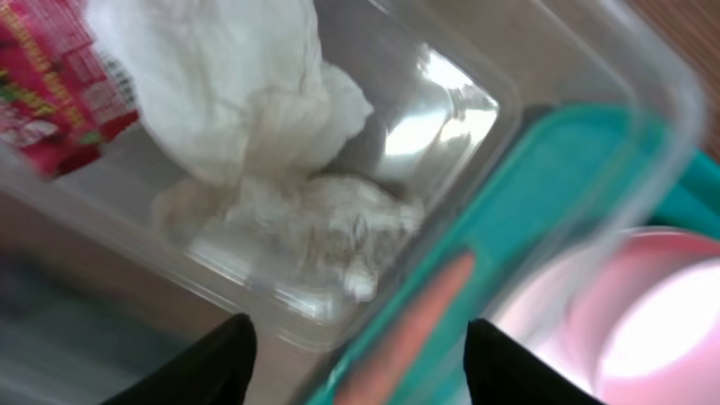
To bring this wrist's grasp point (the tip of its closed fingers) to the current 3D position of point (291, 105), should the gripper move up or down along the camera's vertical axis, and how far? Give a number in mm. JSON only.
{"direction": "up", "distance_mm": 79}

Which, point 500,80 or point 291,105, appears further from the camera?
point 500,80

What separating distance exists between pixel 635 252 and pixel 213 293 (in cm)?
24.3

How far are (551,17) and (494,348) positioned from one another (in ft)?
0.587

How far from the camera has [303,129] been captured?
0.174 meters

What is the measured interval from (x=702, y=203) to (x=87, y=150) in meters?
0.329

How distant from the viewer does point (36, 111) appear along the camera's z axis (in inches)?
6.00

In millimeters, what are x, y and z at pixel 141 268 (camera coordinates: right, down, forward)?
(-128, 38, 211)

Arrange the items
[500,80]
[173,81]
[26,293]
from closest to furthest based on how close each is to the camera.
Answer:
[173,81], [500,80], [26,293]

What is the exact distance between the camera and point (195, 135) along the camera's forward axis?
16.1 cm

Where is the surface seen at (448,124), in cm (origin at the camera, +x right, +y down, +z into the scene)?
(4.7, -4.2, 19.5)

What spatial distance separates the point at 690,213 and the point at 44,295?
388mm

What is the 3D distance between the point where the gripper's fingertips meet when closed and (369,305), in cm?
12.6

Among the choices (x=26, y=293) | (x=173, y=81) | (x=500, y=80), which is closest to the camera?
(x=173, y=81)

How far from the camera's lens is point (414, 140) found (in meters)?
0.196

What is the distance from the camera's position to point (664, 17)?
0.187m

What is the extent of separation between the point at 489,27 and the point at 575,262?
0.140 metres

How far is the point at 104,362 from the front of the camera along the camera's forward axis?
8.98 inches

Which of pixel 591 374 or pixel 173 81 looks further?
pixel 591 374

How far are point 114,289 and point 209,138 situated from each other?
12.3 centimetres

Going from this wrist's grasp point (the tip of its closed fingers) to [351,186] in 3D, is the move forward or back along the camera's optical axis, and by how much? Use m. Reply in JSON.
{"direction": "forward", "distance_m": 0.098}

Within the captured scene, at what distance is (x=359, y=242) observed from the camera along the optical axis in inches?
7.96

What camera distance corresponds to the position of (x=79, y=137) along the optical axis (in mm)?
155

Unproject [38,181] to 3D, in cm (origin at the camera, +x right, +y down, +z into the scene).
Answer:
(-17.1, -1.2, 19.2)

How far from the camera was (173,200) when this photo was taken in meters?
0.199

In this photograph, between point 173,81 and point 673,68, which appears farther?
point 673,68

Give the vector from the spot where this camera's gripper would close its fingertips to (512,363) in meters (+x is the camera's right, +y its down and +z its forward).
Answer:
(0.029, -0.004, -0.027)
